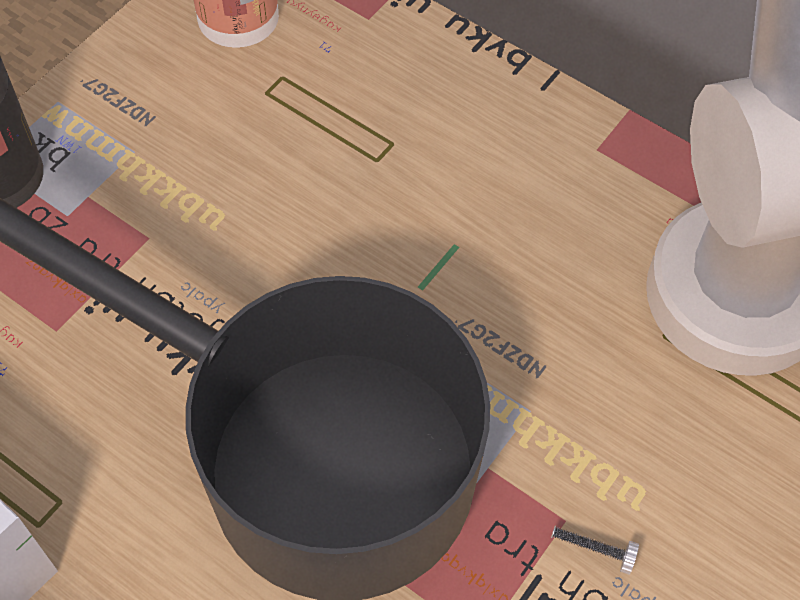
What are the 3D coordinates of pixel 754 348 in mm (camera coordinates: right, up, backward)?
(223, -31, -786)

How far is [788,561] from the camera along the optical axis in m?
0.753

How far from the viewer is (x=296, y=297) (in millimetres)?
745

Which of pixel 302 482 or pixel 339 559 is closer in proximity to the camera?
pixel 339 559

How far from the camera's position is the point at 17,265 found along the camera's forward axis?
851 mm

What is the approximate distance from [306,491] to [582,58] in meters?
0.746

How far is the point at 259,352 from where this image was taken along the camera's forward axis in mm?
773

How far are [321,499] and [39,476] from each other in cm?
17.6

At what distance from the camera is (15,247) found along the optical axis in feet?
2.389

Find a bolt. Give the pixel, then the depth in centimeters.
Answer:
[601,548], 74.3 centimeters

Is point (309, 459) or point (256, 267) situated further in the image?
point (256, 267)

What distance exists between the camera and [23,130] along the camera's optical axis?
0.839 meters

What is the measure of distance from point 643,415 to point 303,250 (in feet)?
0.834

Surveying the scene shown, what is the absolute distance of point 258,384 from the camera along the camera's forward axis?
2.629 feet

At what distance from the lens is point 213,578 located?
0.744 meters

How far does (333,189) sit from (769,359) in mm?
318

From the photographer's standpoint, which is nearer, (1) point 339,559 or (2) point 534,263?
(1) point 339,559

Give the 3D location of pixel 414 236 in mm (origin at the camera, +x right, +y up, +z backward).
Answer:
(10, 44, -866)
